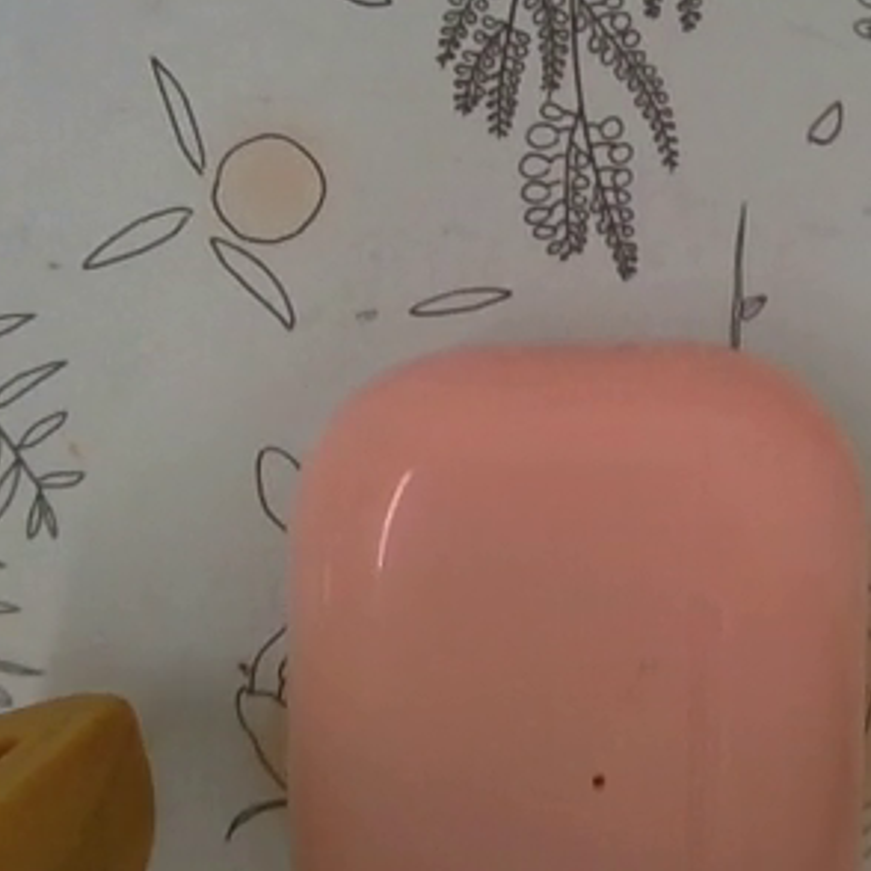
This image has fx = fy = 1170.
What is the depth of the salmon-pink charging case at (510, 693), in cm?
9.0
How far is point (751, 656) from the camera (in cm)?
8.5
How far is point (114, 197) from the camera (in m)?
0.10
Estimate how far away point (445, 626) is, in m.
0.08
